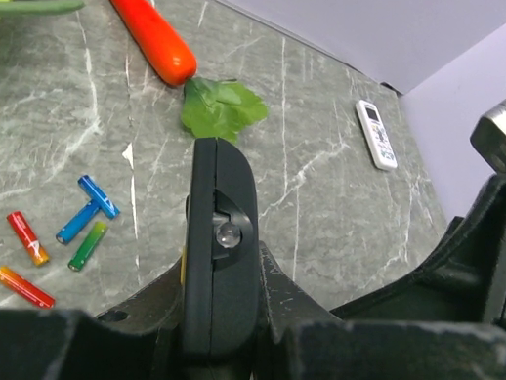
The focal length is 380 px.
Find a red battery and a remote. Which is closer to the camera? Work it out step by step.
Red battery: at (39, 256), depth ≈ 27.6 cm
Remote: at (384, 158), depth ≈ 62.6 cm
Comparison: 27.6 < 62.6
Answer: red battery
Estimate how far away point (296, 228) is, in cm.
46.2
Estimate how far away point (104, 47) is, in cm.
40.5
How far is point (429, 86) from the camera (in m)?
0.817
